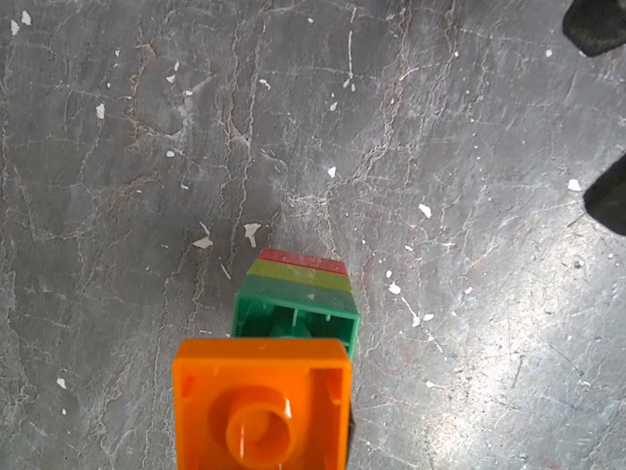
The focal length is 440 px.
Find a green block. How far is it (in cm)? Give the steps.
Pixel: (282, 308)
Endpoints: (235, 303), (358, 324)
Apparent size = √((358 − 235)² + (324 − 303)²) = 125 px
True size ≈ 3.2 cm
Depth = focal length × true size / apparent size = 440 × 3.2 / 125 = 11.3 cm
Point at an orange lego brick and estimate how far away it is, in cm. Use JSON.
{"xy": [260, 392], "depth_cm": 7.9}
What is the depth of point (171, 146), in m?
0.207
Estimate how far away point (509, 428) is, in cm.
21.2
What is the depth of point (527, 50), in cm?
18.0
